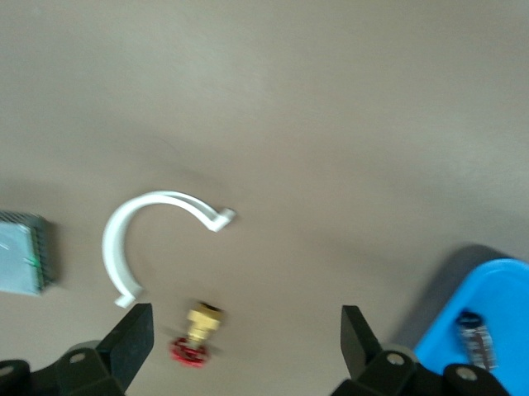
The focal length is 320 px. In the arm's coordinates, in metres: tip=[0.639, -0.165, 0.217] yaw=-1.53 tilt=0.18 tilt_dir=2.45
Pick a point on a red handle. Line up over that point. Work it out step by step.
Red handle: at (189, 353)
Spot straight below the gripper: (281, 212)
Error right in the image ≈ -0.120 m
Error up in the image ≈ -0.186 m
Image right, in the arm's axes = (cos(yaw), sin(yaw)) = (cos(-1.53), sin(-1.53)) = (0.041, -0.999)
Image up, in the arm's axes = (-sin(yaw), cos(yaw)) = (0.999, 0.041)
Move = error right · image right + error up · image up = -0.120 · (0.041, -0.999) + (-0.186) · (0.999, 0.041) = (-0.191, 0.112) m
Target = tip + move = (0.639, -0.165) + (-0.191, 0.112) = (0.448, -0.053) m
Length of the move = √((-0.191)² + 0.112²) = 0.221 m
Already lined up (within 0.02 m)? 0.221 ≥ 0.02, so no
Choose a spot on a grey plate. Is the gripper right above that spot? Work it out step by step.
Grey plate: at (21, 256)
Spot straight below the gripper: (281, 212)
Error right in the image ≈ -0.326 m
Error up in the image ≈ -0.053 m
Image right, in the arm's axes = (cos(yaw), sin(yaw)) = (cos(-1.53), sin(-1.53)) = (0.041, -0.999)
Image up, in the arm's axes = (-sin(yaw), cos(yaw)) = (0.999, 0.041)
Move = error right · image right + error up · image up = -0.326 · (0.041, -0.999) + (-0.053) · (0.999, 0.041) = (-0.066, 0.324) m
Target = tip + move = (0.639, -0.165) + (-0.066, 0.324) = (0.573, 0.159) m
Length of the move = √((-0.066)² + 0.324²) = 0.331 m
Lined up (within 0.02 m)? 0.331 ≥ 0.02, so no
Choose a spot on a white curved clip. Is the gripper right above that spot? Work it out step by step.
White curved clip: at (114, 241)
Spot straight below the gripper: (281, 212)
Error right in the image ≈ -0.211 m
Error up in the image ≈ -0.037 m
Image right, in the arm's axes = (cos(yaw), sin(yaw)) = (cos(-1.53), sin(-1.53)) = (0.041, -0.999)
Image up, in the arm's axes = (-sin(yaw), cos(yaw)) = (0.999, 0.041)
Move = error right · image right + error up · image up = -0.211 · (0.041, -0.999) + (-0.037) · (0.999, 0.041) = (-0.046, 0.209) m
Target = tip + move = (0.639, -0.165) + (-0.046, 0.209) = (0.593, 0.044) m
Length of the move = √((-0.046)² + 0.209²) = 0.214 m
Lined up (within 0.02 m)? 0.214 ≥ 0.02, so no
